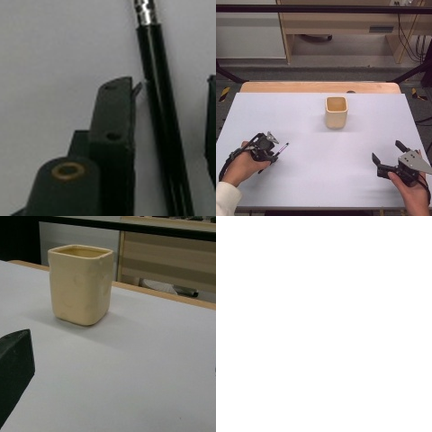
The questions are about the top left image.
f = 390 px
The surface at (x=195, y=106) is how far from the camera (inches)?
4.5 in
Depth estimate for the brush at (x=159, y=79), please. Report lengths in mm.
113 mm
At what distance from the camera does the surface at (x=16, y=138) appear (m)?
0.122 m
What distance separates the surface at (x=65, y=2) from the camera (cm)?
12.1 cm
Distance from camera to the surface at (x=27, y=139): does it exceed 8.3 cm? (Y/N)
Y
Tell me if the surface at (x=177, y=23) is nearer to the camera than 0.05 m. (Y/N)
N
